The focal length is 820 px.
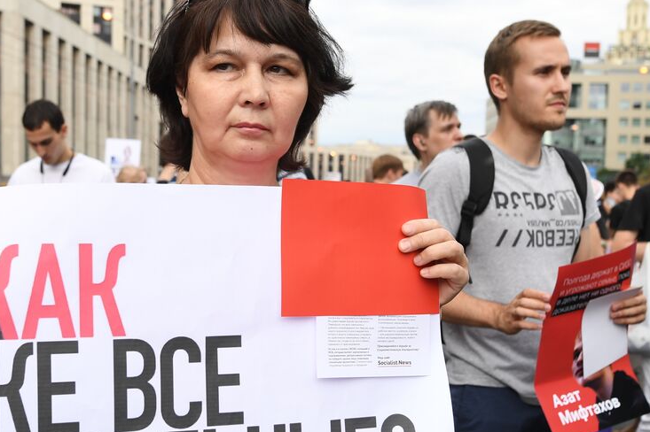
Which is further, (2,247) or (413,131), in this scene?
(413,131)

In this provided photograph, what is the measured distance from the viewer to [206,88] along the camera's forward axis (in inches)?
61.0

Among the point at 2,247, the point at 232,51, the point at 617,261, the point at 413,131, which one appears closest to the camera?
the point at 2,247

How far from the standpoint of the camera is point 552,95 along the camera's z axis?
2899mm

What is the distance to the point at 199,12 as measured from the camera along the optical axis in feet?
5.23

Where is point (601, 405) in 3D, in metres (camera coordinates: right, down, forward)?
(0.88, 0.61, 2.65)

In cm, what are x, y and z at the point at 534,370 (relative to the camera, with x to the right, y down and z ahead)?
(68, 50, 269)

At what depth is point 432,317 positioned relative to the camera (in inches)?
61.5

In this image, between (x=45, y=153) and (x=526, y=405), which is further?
(x=45, y=153)

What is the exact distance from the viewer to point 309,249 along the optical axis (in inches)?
58.6

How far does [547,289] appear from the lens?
2773 millimetres

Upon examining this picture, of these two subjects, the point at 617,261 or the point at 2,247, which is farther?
the point at 617,261

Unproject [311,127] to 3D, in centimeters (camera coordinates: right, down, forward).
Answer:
(-3, -20, 188)

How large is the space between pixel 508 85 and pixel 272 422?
6.21ft

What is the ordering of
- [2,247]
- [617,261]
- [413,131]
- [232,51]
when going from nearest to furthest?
[2,247]
[232,51]
[617,261]
[413,131]

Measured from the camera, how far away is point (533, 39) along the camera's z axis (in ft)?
9.60

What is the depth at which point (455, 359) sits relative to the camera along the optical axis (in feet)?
9.08

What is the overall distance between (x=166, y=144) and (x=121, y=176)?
27.6 ft

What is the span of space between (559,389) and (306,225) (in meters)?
1.40

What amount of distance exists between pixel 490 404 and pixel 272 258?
4.75 ft

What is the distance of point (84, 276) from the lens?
1348mm

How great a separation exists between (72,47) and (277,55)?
234 ft

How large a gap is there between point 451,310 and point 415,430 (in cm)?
111
